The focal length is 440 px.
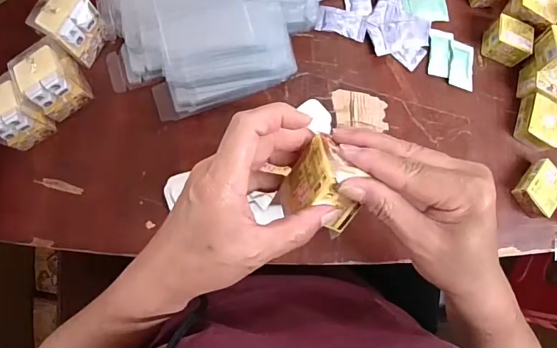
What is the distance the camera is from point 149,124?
0.435 meters

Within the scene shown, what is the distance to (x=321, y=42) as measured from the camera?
0.457 m

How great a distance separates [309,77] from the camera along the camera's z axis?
45.0 cm

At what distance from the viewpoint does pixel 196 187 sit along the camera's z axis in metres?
0.265

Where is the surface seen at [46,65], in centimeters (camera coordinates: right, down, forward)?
(-21.6, -9.9, 35.7)

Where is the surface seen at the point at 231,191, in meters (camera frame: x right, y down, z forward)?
(-0.028, 0.010, 0.263)

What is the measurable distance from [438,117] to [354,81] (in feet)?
0.333

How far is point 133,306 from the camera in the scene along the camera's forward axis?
0.275 meters

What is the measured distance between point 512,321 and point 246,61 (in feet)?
1.105

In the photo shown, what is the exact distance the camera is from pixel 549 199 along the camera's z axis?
41.3 centimetres

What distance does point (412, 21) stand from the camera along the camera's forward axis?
45.4 centimetres

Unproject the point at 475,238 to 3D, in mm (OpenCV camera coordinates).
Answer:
(123, 42, 253)

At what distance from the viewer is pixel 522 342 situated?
0.298 metres

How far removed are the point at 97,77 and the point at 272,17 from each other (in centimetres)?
19.8

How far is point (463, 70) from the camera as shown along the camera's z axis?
0.458 meters
